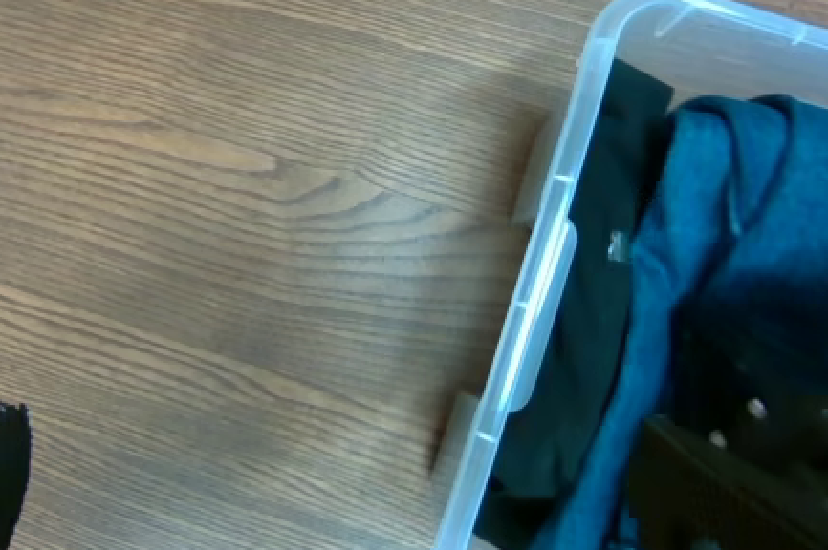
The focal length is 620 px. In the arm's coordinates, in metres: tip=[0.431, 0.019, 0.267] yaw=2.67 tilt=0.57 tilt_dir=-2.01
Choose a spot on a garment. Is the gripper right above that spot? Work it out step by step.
Garment: pixel (788, 232)
Spot straight below the gripper: (332, 333)
Gap right in the image ≈ 0.171 m
Gap up in the image ≈ 0.047 m
Image right, in the arm's axes = (cos(yaw), sin(yaw)) = (cos(2.67), sin(2.67)) = (-0.891, 0.454)
Image up, in the arm's axes = (-sin(yaw), cos(yaw)) = (-0.454, -0.891)
Move = gap right * image right + gap up * image up = 0.171 * (-0.891, 0.454) + 0.047 * (-0.454, -0.891) = (-0.174, 0.036) m
New position = tip + move = (0.431, 0.019) + (-0.174, 0.036) = (0.257, 0.055) m
Distance to move = sqrt((-0.174)^2 + 0.036^2) = 0.178 m
Lined up (within 0.02 m)? 0.178 >= 0.02, so no
